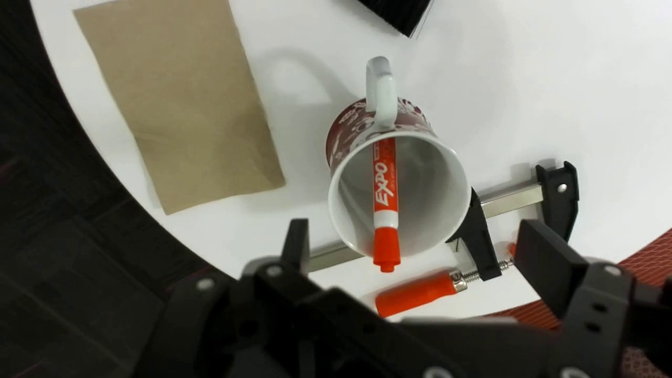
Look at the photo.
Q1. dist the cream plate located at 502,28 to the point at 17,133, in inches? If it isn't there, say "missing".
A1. missing

Q2. How much distance lies between the point at 42,319 and the orange handle located at 415,294, point to point, in inches? If it isn't there, say "missing".
A2. 61.2

Q3. Is an orange-red marker in the frame? Reply YES or NO.
A3. YES.

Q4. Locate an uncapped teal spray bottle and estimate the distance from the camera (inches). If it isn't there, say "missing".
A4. missing

Q5. Does the point at 314,62 lie farther from the camera than the point at 220,193? Reply YES or NO.
A5. NO.

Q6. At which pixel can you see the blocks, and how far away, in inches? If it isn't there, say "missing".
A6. missing

